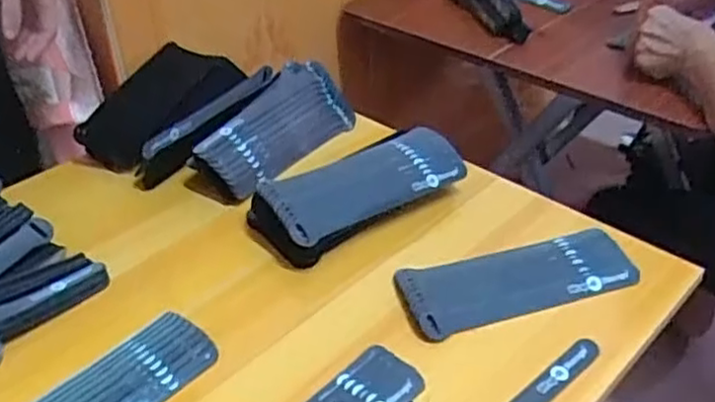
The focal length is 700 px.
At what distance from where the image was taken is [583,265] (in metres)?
0.605

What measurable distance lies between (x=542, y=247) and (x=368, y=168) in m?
0.180

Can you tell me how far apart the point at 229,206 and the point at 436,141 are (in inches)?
8.64

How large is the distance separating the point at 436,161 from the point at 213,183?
0.224 metres

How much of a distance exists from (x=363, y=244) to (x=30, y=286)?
28.5 centimetres

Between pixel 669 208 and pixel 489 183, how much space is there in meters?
0.397

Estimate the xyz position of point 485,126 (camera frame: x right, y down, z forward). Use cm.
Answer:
(20.5, -11.9, 111.1)

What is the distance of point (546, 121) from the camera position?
3.575ft

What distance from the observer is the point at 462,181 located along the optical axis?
0.696 m

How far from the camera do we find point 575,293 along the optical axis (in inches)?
23.03

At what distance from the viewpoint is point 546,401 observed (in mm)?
505

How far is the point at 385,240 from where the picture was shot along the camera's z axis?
648mm

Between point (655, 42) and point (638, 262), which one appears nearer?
point (638, 262)

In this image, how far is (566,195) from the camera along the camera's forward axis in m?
1.849

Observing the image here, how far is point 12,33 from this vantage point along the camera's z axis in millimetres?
734

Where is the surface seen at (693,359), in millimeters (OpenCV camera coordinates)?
(563, 264, 1171)

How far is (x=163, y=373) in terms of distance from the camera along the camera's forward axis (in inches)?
20.35

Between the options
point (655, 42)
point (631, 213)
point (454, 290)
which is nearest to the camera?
point (454, 290)

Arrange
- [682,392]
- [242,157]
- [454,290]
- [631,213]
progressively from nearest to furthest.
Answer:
1. [454,290]
2. [242,157]
3. [631,213]
4. [682,392]

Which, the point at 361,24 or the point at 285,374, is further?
the point at 361,24

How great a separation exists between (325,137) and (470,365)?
347mm

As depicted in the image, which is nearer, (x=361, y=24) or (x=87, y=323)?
(x=87, y=323)

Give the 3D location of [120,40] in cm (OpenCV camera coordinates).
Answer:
(-28.4, -19.3, 83.3)
